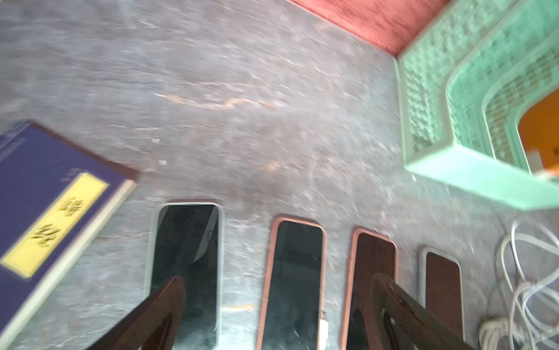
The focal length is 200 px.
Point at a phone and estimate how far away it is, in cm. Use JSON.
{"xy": [292, 326], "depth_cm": 23.0}
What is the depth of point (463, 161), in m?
0.313
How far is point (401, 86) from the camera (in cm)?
42.6
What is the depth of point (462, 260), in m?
0.341
